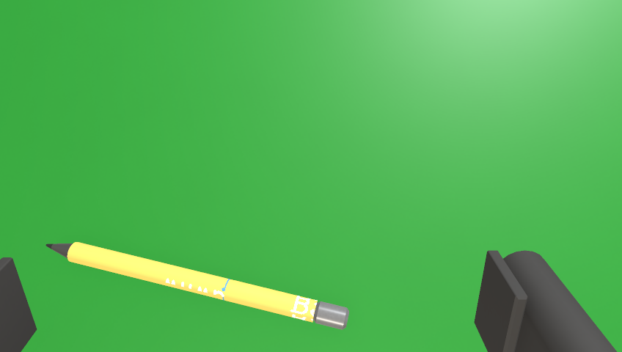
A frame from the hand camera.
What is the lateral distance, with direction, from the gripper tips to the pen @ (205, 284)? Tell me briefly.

About 2.1 cm left, I think.

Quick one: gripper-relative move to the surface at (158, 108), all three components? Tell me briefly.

Estimate: 4.4 cm left, 1.7 cm up and 8.6 cm forward.

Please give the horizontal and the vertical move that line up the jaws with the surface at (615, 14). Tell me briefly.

You'd go 12.5 cm right and 5.0 cm up.

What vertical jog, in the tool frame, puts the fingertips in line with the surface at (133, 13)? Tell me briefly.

Looks like 4.8 cm up.

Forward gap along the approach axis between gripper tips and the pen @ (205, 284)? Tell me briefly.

3.9 cm forward.

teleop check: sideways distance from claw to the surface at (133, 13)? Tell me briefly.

Looks like 5.7 cm left.

